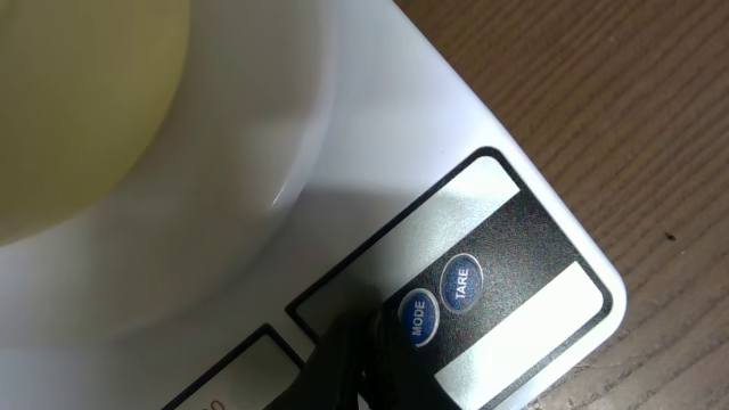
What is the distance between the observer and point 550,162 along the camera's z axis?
0.11 metres

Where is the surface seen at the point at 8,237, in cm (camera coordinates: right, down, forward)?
(-7.8, 0.7, 7.9)

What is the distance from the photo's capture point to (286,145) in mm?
87

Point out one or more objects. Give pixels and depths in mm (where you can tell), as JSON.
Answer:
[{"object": "TARE button", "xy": [461, 280], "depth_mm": 95}, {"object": "pale yellow bowl", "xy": [80, 114]}, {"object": "blue MODE button", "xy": [416, 319], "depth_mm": 95}, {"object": "white scale", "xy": [376, 126], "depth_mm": 94}]

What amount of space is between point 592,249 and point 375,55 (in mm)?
76

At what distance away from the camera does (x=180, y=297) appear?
0.09 meters

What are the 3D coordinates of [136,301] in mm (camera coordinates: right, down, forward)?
(-56, 23, 88)

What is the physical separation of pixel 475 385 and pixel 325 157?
71 millimetres

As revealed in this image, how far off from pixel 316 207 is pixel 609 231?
0.293ft

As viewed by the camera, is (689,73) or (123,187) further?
(689,73)

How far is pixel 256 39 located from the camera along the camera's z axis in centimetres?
8.3

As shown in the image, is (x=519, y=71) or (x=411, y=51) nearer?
(x=411, y=51)

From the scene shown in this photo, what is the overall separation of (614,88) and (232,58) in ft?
0.37

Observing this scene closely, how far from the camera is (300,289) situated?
94mm

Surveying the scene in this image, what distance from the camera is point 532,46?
11.6 centimetres

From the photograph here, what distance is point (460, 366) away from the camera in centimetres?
9.6

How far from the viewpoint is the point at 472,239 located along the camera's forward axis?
94 mm
